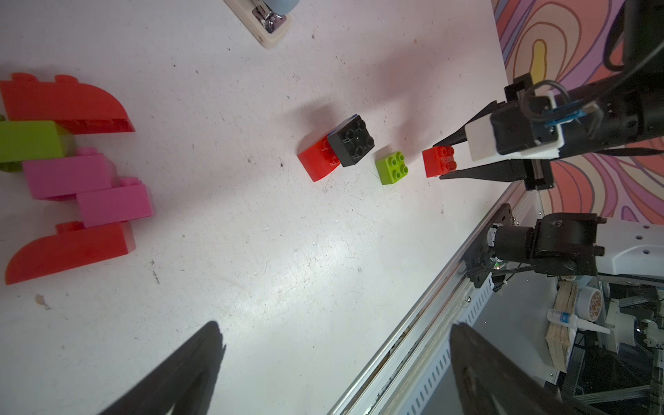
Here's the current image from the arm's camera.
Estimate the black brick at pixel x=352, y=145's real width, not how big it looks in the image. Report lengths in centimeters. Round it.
Looks like 4 cm.
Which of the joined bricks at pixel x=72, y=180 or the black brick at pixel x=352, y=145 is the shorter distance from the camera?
The joined bricks is in front.
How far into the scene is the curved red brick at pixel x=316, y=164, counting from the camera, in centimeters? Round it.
About 23 cm.
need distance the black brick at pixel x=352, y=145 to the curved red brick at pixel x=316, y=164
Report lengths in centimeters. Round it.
Roughly 4 cm.
